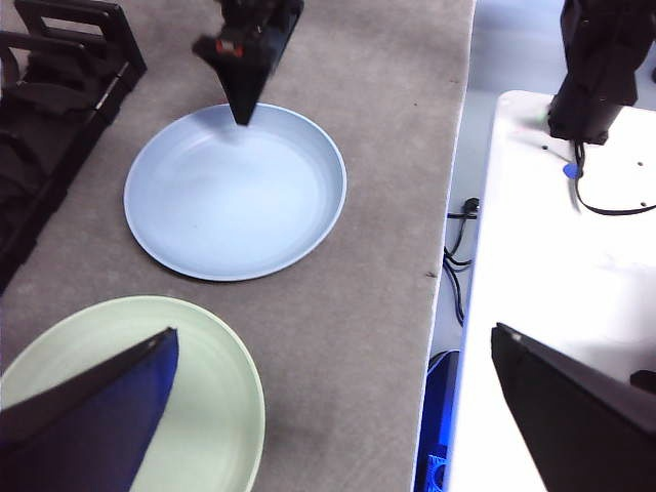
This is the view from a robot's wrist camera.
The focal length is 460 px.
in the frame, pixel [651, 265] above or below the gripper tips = above
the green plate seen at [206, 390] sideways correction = left: 9.7 cm
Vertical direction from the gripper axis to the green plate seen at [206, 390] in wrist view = down
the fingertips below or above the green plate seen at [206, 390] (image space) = above
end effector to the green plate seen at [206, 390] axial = 17.6 cm
